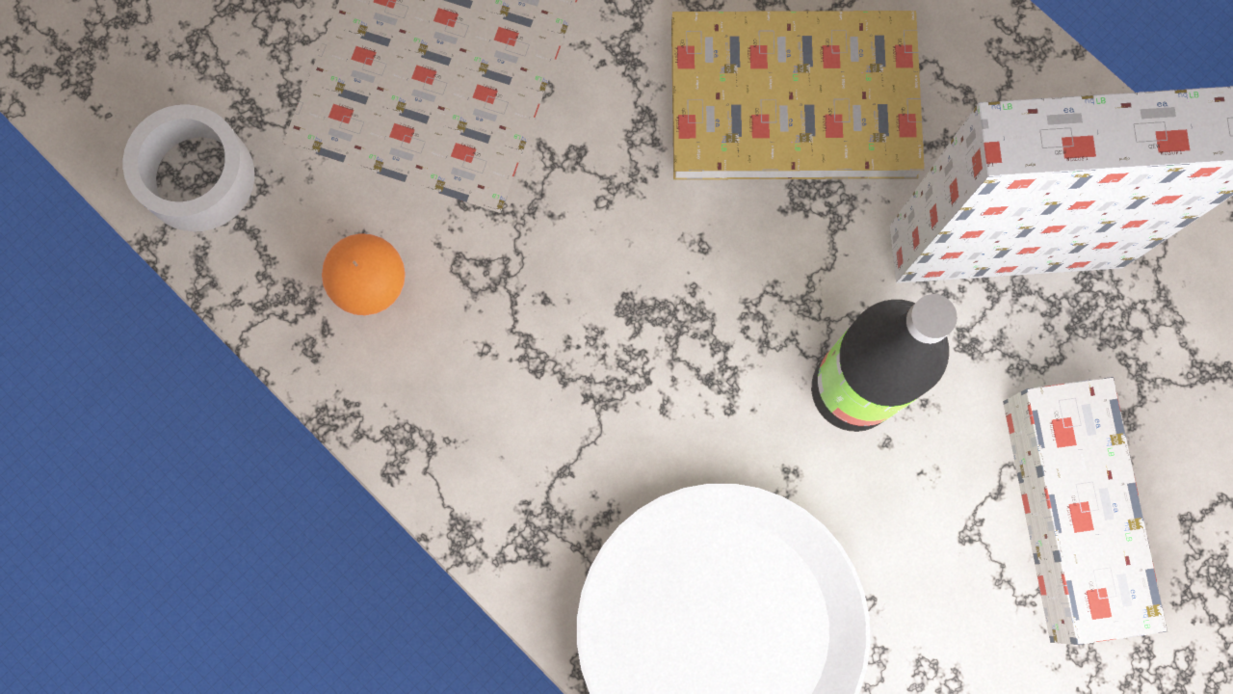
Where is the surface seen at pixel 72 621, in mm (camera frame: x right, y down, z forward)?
(-741, 373, 1833)

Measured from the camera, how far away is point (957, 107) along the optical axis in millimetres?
1232

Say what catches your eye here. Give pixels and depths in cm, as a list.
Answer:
- bottle (884,361): 96.4 cm

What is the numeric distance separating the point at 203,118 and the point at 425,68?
0.203m

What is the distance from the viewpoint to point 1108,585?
1.082 metres

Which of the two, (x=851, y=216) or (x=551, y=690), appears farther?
(x=551, y=690)

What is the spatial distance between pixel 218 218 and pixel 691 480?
1.566ft

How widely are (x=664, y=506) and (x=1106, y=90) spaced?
56.2 cm

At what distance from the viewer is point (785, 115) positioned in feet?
3.951

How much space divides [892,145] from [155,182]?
663 mm

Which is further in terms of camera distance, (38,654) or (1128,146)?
(38,654)

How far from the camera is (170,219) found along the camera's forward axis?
117.3 centimetres

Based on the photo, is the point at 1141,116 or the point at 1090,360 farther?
the point at 1090,360

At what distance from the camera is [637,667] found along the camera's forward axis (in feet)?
3.717

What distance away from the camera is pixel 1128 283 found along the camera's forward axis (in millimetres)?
1201

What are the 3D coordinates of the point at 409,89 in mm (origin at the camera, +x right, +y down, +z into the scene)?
(-190, -236, 1234)

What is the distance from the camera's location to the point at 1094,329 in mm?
1193

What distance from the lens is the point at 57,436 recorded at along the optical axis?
6.170ft
